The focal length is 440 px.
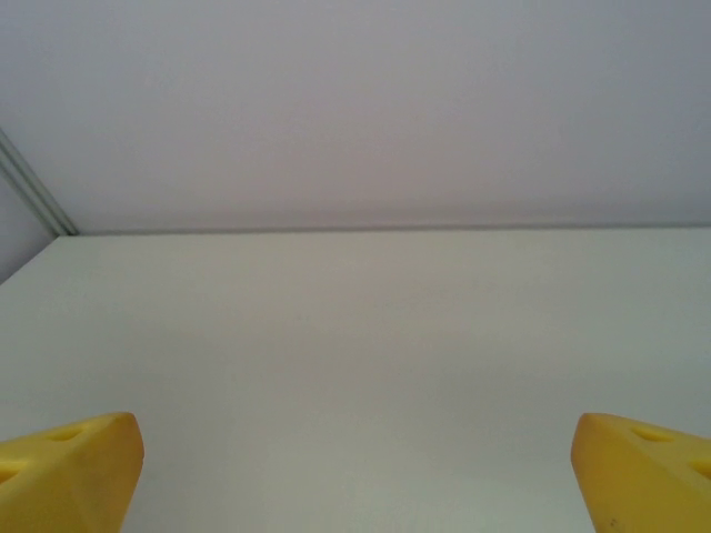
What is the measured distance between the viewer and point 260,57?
0.54 meters

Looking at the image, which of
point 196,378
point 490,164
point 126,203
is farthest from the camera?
point 126,203

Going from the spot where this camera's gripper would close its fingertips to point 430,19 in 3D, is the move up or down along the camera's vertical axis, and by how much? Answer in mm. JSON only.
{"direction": "up", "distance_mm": 300}

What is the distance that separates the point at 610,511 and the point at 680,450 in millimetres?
19

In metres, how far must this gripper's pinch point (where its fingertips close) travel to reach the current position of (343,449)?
0.33

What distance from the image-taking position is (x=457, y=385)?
16.41 inches

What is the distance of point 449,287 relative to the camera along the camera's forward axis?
51.9 cm

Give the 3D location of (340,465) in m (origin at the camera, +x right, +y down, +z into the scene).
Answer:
(-0.015, 0.177, 0.382)

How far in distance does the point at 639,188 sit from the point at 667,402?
0.28 metres

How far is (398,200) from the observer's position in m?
0.64

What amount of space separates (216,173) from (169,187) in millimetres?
109

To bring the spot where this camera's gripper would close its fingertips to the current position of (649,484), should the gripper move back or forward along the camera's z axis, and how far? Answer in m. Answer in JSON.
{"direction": "back", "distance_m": 0.022}

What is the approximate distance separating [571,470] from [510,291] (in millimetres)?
203

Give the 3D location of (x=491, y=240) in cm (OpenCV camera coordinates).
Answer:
(17.5, -3.3, 56.7)

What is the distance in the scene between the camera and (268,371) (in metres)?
0.48

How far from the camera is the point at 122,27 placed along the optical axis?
22.05 inches

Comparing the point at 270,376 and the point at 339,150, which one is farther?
the point at 339,150

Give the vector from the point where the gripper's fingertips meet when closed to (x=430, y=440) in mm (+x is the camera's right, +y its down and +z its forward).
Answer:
(64, 119, 288)

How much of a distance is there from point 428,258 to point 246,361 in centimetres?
26.0

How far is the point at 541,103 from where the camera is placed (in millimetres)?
493

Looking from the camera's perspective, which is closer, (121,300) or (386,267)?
(386,267)

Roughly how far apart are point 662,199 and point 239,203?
0.61 metres

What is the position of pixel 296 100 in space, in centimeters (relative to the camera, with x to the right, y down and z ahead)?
(-8.1, -21.7, 57.0)

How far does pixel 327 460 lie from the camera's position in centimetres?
38.8

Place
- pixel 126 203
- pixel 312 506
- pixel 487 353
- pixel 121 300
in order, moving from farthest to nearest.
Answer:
pixel 126 203 > pixel 121 300 > pixel 487 353 > pixel 312 506

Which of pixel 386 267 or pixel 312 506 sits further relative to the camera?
pixel 386 267

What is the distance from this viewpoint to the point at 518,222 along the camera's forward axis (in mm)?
611
